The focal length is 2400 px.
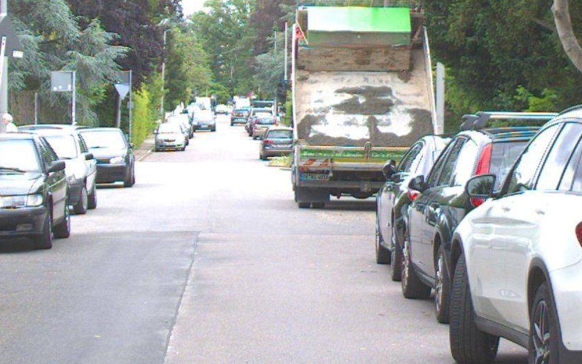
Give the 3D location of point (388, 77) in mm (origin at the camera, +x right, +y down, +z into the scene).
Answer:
(1757, -1871, 43393)

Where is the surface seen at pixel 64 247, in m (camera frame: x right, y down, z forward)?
(-2.76, 0.78, 29.18)

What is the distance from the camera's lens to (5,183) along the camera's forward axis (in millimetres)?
28289

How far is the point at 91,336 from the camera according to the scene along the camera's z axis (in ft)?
56.2

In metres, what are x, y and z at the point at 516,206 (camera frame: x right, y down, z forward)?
(1.35, 0.15, 14.42)

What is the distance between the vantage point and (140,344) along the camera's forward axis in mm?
16508

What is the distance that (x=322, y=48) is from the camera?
143 feet

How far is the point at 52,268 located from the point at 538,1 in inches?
709

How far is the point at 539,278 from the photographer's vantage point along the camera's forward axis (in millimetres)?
13089

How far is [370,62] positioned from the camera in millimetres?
43572

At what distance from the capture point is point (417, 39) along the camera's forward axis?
43325 mm

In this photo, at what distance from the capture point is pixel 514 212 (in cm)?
1420

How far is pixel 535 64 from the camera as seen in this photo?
160 feet

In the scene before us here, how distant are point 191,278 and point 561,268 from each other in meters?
11.5
